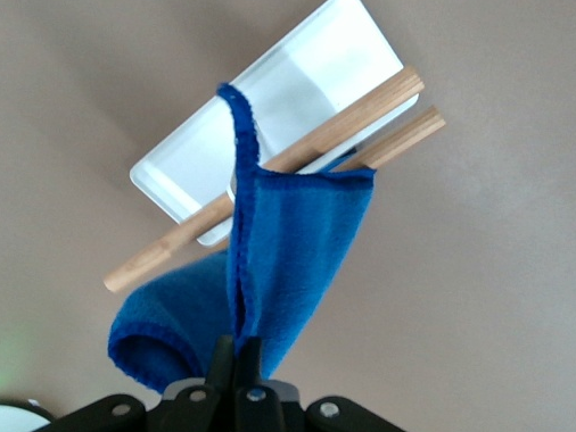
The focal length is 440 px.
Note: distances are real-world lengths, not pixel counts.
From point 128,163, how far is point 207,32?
0.450 feet

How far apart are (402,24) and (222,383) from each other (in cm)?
30.4

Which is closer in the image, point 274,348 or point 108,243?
point 274,348

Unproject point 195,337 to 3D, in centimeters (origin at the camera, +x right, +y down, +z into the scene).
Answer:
(-3.8, 4.9, 17.8)

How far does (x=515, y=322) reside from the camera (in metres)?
0.516

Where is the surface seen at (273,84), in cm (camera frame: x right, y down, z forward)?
(-1.2, -10.5, 35.1)

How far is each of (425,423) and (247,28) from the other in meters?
0.562

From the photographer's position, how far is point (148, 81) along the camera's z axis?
352mm

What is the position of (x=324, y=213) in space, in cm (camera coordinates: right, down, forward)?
(1.9, -0.2, 23.4)

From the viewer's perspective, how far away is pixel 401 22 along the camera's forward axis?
1.101 feet

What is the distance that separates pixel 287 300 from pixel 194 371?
0.231 ft

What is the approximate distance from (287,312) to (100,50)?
25.6 centimetres

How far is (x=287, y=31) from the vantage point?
1.101 ft

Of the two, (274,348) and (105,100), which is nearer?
(274,348)

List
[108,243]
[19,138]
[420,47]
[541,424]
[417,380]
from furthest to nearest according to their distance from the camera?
1. [541,424]
2. [417,380]
3. [108,243]
4. [19,138]
5. [420,47]

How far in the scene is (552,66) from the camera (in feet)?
1.177

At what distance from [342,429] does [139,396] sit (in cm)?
54.3

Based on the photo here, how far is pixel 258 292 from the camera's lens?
21.1cm

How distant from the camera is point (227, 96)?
24.3 cm

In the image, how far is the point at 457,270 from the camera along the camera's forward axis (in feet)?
1.543

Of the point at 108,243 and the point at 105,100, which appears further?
the point at 108,243

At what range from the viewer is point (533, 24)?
1.117 ft

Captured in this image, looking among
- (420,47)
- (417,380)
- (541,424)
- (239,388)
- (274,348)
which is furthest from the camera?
(541,424)
